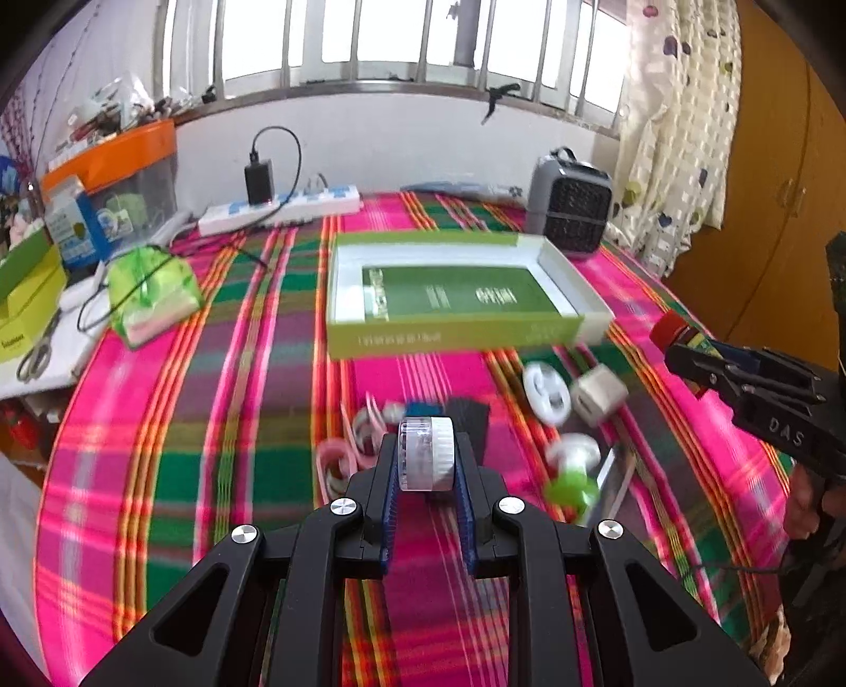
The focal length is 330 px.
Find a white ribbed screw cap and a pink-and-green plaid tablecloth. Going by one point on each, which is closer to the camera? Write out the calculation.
White ribbed screw cap: pixel (425, 455), depth ≈ 10.4 cm
Pink-and-green plaid tablecloth: pixel (248, 423), depth ≈ 18.7 cm
Compare the depths: 10.4 < 18.7
Closer: white ribbed screw cap
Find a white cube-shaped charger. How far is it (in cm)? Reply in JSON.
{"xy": [599, 394], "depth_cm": 20.2}
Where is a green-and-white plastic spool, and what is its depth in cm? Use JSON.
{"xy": [573, 473], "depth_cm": 14.9}
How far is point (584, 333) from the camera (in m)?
0.256
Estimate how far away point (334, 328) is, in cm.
21.1
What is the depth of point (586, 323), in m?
0.247
